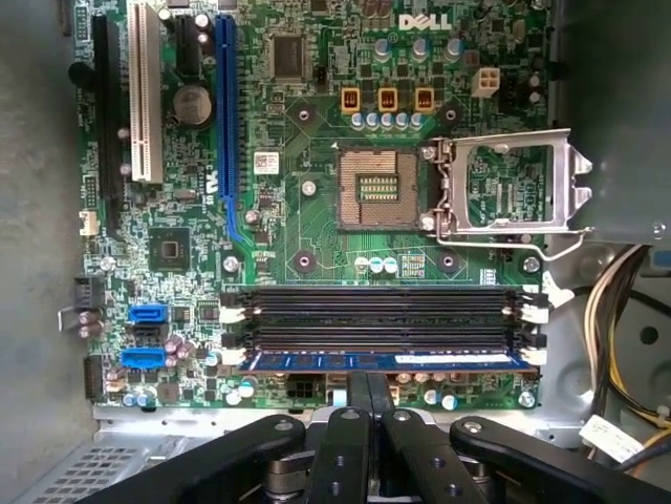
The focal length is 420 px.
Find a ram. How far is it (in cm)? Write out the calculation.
Location: (382, 360)
Endpoints: (251, 362), (524, 362)
Size in the image = 524 − 251 = 273 px
Real size ≈ 13.1 cm
Depth = focal length × real size / size in the image = 420 × 13.1 / 273 = 20.2 cm
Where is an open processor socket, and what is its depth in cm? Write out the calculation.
Location: (375, 190)
Endpoints: (377, 150), (377, 229)
Size in the image = 229 − 150 = 79 px
Real size ≈ 4.0 cm
Depth = focal length × real size / size in the image = 420 × 4.0 / 79 = 21.3 cm
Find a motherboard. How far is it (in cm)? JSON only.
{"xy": [304, 226], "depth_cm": 21.6}
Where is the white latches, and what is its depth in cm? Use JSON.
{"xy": [232, 358], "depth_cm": 20.4}
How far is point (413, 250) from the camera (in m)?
0.216
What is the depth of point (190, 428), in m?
0.235
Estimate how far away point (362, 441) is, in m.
0.100
